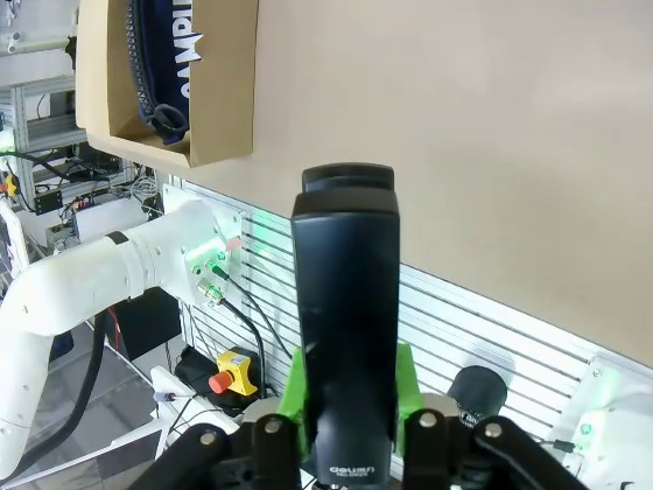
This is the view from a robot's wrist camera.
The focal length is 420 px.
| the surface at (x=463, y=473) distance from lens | 94 mm |
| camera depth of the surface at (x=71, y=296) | 514 mm |
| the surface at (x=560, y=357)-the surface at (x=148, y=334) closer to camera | the surface at (x=560, y=357) |
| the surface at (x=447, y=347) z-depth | 549 mm |
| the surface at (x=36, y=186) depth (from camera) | 1850 mm |
